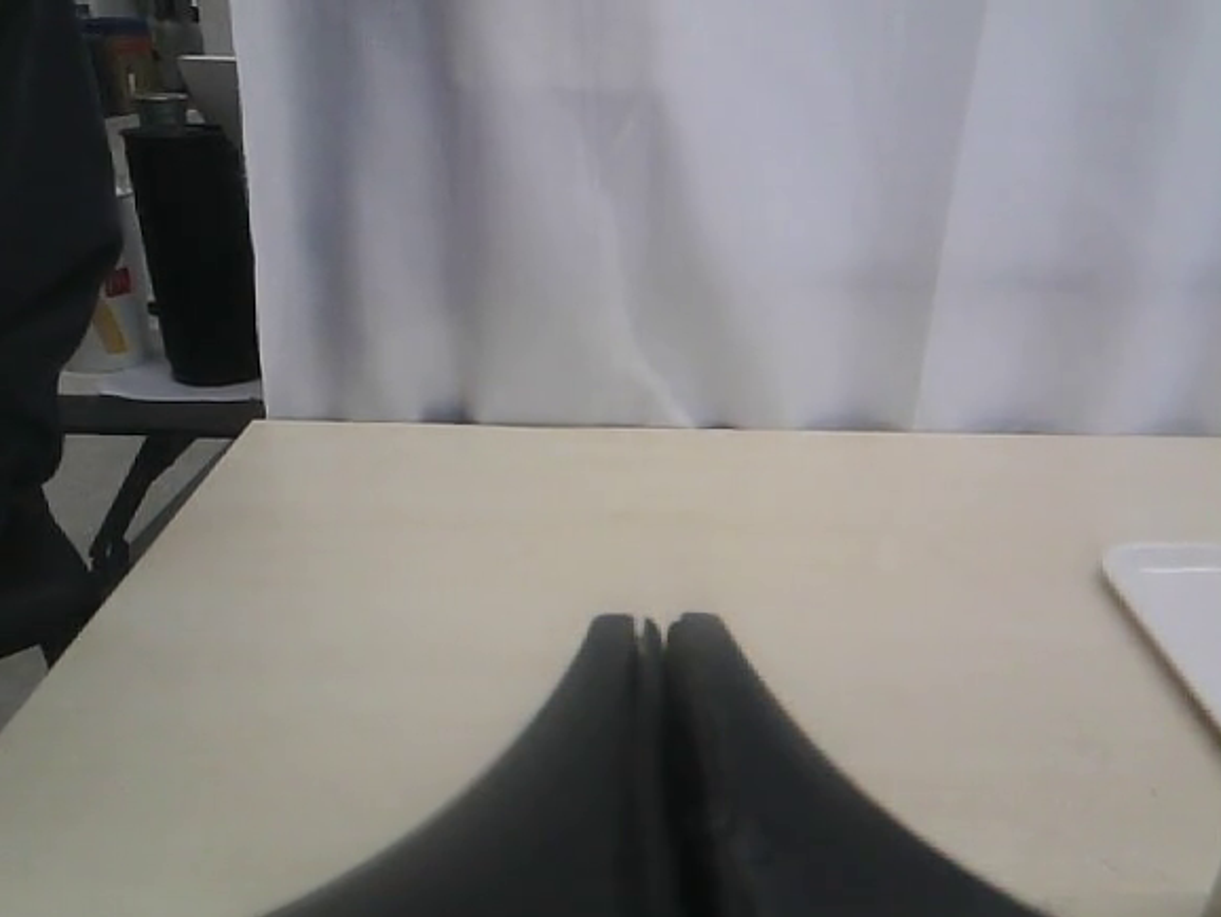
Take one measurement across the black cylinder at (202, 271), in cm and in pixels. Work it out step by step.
Actual span ~ 19.6 cm
Endpoints: (178, 127), (221, 383)
Span in pixels = sqrt((221 - 178)**2 + (383 - 127)**2) = 260 px
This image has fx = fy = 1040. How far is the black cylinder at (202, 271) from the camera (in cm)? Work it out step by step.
Depth = focal length * actual span / span in pixels = 1040 * 19.6 / 260 = 78.4 cm
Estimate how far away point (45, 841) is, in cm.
36.6
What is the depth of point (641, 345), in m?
0.67
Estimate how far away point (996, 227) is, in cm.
64.2
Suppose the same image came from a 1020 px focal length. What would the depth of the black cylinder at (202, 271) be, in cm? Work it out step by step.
Depth = focal length * actual span / span in pixels = 1020 * 19.6 / 260 = 76.9 cm
